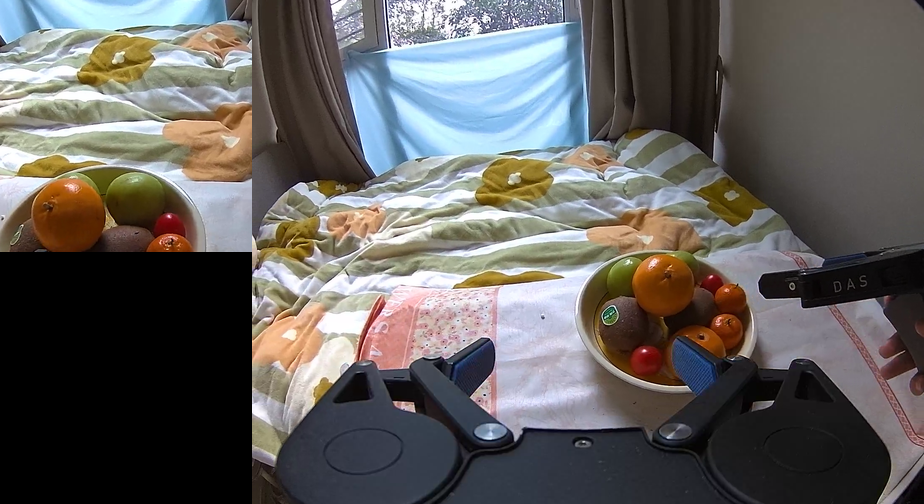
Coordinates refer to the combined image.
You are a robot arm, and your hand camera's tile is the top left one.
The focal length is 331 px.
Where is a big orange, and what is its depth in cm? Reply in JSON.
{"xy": [69, 215], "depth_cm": 23.7}
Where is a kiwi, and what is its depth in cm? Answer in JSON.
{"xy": [21, 244], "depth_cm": 26.9}
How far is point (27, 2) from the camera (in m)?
1.394
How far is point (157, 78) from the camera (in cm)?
82.2
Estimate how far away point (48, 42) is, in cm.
116.2
